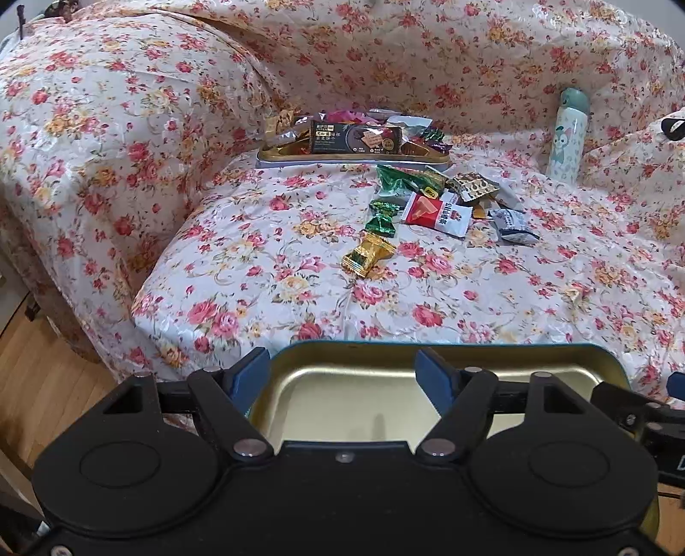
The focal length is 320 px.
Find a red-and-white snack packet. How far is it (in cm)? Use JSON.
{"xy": [439, 215], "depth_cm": 35.7}
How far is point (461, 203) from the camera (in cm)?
38.9
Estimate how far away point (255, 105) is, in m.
0.51
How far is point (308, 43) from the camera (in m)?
0.45
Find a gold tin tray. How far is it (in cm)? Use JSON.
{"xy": [415, 155], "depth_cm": 46.4}
